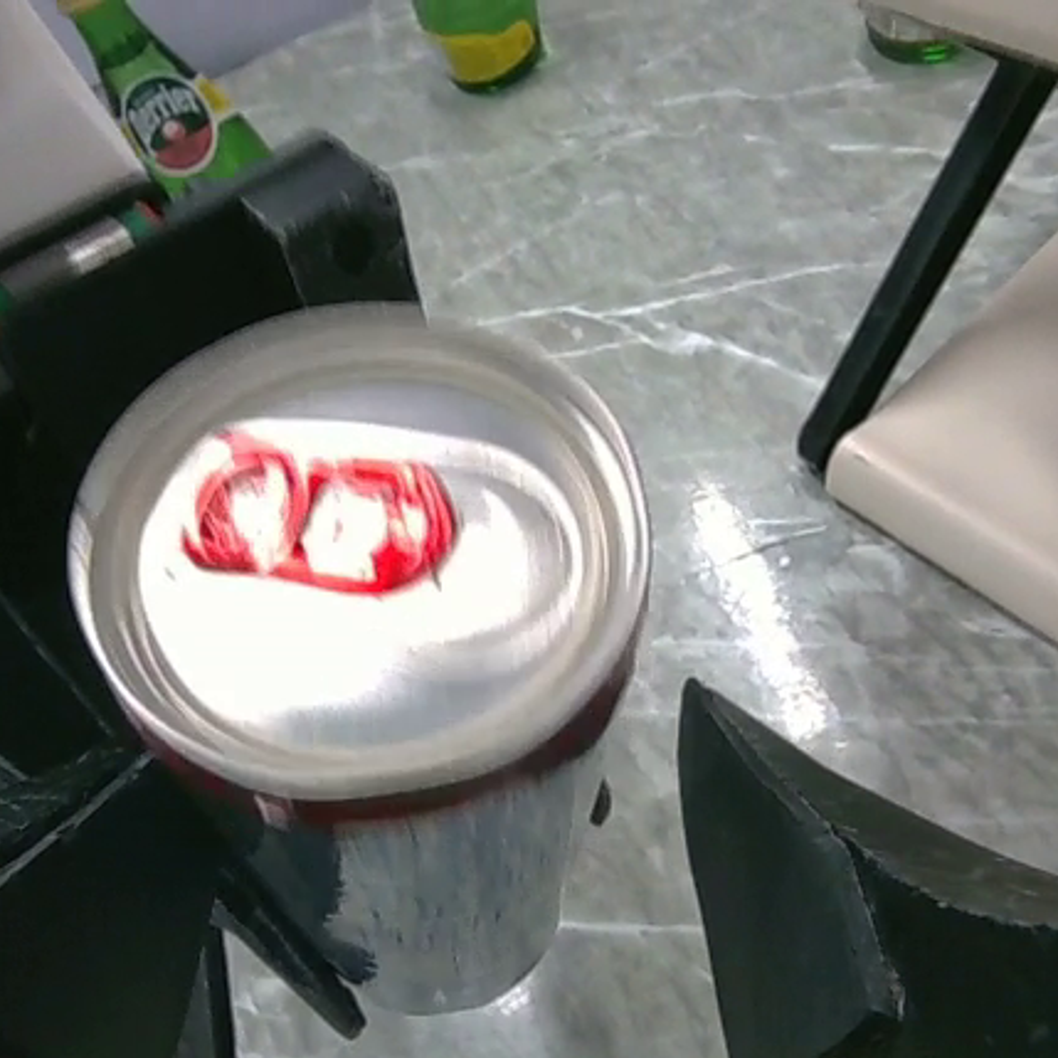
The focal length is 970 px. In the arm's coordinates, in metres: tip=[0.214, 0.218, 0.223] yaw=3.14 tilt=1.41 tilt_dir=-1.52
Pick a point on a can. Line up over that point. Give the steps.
Can: pixel (363, 536)
Going straight down, the gripper lands at: (455, 707)
Error right in the picture ≈ 0.013 m, after correcting for the viewing angle (in raw pixels, the point is left of the landing spot)
Error up in the picture ≈ -0.010 m, after correcting for the viewing angle (in raw pixels, the point is above the landing spot)
Picture right, in the arm's axes = (cos(yaw), sin(yaw)) = (cos(3.14), sin(3.14)) = (-1.000, 0.002)
Picture up, in the arm's axes = (-sin(yaw), cos(yaw)) = (-0.002, -1.000)
Move = error right · picture right + error up · picture up = 0.013 · (-1.000, 0.002) + (-0.010) · (-0.002, -1.000) = (-0.013, 0.010) m
New position = tip + move = (0.214, 0.218) + (-0.013, 0.010) = (0.201, 0.228) m
Length of the move = √((-0.013)² + 0.010²) = 0.016 m
Lined up before the move (within 0.02 m)? 0.016 < 0.02, so yes
